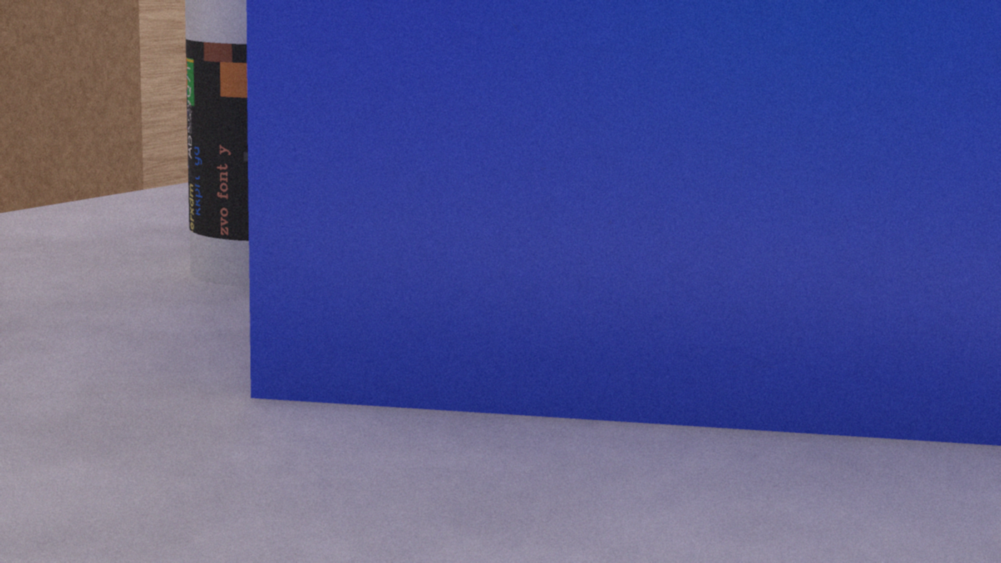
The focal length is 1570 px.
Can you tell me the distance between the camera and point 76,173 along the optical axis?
2.60 metres

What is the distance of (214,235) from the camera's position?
50.3 centimetres

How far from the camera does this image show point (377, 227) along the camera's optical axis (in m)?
0.37

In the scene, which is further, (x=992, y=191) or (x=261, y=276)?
(x=261, y=276)

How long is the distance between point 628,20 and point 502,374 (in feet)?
0.29

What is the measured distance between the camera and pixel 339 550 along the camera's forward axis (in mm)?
291

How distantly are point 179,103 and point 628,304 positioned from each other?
2.29 meters

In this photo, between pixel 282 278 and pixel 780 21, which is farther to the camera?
pixel 282 278

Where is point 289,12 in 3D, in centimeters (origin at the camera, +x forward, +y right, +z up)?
(36.1, -4.9, 6.2)

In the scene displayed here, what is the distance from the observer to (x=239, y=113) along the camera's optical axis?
491 millimetres

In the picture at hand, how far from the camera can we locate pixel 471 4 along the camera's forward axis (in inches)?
13.99

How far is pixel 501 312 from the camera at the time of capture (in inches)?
14.55

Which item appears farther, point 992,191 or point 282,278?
point 282,278

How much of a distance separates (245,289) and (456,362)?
14.6 centimetres

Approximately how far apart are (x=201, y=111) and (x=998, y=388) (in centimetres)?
26.3

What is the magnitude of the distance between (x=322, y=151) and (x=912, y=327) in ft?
0.47

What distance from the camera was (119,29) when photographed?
249.4 cm

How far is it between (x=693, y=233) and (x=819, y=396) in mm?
48

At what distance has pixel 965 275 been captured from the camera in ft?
1.16

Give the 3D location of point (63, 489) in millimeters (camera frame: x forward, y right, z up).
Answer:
(319, -89, -42)

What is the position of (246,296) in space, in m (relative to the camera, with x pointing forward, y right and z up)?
(0.489, -0.079, -0.005)
